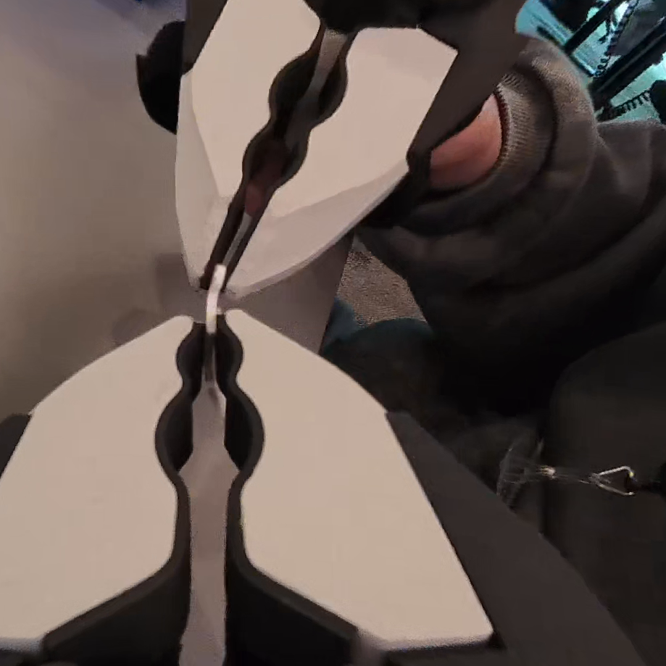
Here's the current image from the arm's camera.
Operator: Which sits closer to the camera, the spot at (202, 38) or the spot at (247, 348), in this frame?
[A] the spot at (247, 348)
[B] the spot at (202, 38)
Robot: A
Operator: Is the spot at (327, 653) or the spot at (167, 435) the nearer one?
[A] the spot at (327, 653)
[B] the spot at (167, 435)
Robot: A
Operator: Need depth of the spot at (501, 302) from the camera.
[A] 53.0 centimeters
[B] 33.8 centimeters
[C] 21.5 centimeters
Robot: B
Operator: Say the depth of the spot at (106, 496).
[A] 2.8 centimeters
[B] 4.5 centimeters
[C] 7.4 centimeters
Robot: C
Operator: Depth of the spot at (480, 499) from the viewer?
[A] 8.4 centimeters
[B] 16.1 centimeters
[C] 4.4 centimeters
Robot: A
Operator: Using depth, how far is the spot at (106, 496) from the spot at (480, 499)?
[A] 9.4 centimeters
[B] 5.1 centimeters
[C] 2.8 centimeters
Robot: B
